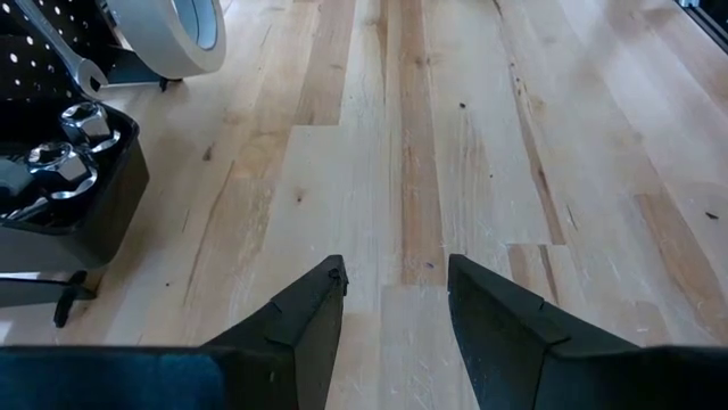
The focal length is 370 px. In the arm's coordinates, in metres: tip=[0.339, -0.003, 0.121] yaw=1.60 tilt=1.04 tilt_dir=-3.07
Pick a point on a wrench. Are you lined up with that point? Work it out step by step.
Wrench: pixel (84, 70)
Where the gripper would land if lowered straight down: (399, 386)
Offset right in the image: about -0.210 m
Offset up in the image: about 0.180 m
Image right, in the arm's axes = (cos(yaw), sin(yaw)) = (cos(1.60), sin(1.60)) = (-0.029, 1.000)
Image up, in the arm's axes = (-sin(yaw), cos(yaw)) = (-1.000, -0.029)
Move = offset right * image right + offset up * image up = -0.210 * (-0.029, 1.000) + 0.180 * (-1.000, -0.029) = (-0.174, -0.215) m
Target = tip + move = (0.339, -0.003) + (-0.174, -0.215) = (0.165, -0.218) m
Distance to move = sqrt((-0.174)^2 + (-0.215)^2) = 0.277 m
Lined up (within 0.02 m)? 0.277 >= 0.02, so no
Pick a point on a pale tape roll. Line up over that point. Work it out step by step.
Pale tape roll: pixel (175, 39)
Where the gripper would land if lowered straight down: (399, 386)
Offset right in the image: about -0.155 m
Offset up in the image: about 0.214 m
Image right, in the arm's axes = (cos(yaw), sin(yaw)) = (cos(1.60), sin(1.60)) = (-0.029, 1.000)
Image up, in the arm's axes = (-sin(yaw), cos(yaw)) = (-1.000, -0.029)
Move = offset right * image right + offset up * image up = -0.155 * (-0.029, 1.000) + 0.214 * (-1.000, -0.029) = (-0.210, -0.161) m
Target = tip + move = (0.339, -0.003) + (-0.210, -0.161) = (0.129, -0.164) m
Distance to move = sqrt((-0.210)^2 + (-0.161)^2) = 0.265 m
Lined up to begin with (within 0.02 m)? 0.265 >= 0.02, so no
